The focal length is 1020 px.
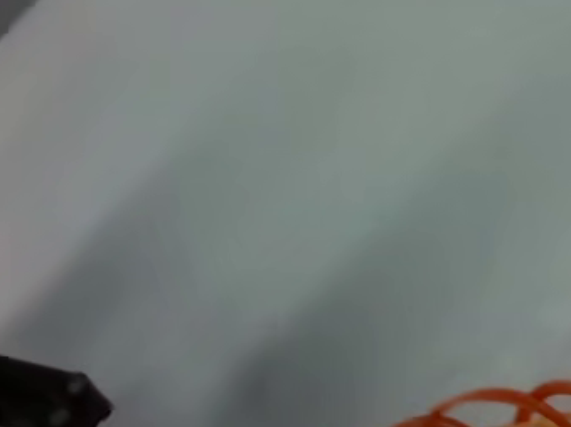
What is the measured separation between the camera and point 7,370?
0.997 ft

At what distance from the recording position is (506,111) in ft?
1.227

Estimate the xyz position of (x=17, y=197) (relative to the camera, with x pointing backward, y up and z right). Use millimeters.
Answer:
(-572, 9, -143)

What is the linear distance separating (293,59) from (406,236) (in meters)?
0.142

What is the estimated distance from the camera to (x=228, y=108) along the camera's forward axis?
49.3cm

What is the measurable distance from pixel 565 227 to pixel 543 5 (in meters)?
0.107

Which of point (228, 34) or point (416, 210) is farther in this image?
point (228, 34)

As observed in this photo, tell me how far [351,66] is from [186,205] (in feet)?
0.323

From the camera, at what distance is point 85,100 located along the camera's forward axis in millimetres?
587

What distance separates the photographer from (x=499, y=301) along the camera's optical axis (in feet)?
1.082

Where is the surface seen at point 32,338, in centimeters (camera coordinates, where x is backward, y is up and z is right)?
(-48.9, -5.8, -11.5)

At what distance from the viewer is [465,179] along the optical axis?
0.369 metres

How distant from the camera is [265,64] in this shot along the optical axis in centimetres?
49.4

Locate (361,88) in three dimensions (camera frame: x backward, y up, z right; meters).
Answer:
(-0.437, 0.054, 0.032)

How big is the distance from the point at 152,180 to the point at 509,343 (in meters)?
0.232

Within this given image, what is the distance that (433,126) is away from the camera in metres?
0.395

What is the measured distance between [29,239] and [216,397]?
190 mm

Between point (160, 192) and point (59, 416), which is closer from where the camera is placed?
point (59, 416)

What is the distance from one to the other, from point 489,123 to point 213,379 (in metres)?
0.144

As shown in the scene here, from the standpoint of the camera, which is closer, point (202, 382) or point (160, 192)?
point (202, 382)

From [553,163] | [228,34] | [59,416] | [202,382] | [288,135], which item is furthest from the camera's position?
[228,34]

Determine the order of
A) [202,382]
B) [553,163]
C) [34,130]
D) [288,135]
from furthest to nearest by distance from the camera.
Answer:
[34,130], [288,135], [202,382], [553,163]

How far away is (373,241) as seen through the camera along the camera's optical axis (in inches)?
15.07
